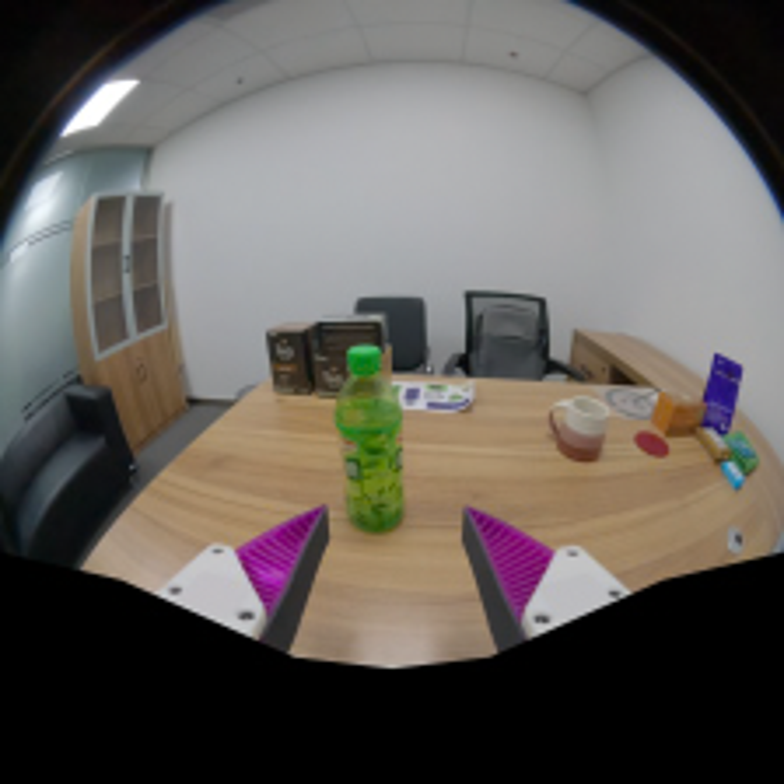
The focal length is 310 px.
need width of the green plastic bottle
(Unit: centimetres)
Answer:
Edge to edge, the green plastic bottle spans 5.4 cm.
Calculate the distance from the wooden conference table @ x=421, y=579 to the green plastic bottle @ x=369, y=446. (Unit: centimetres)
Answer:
In the real scene, the wooden conference table and the green plastic bottle are separated by 14.5 cm, point to point.
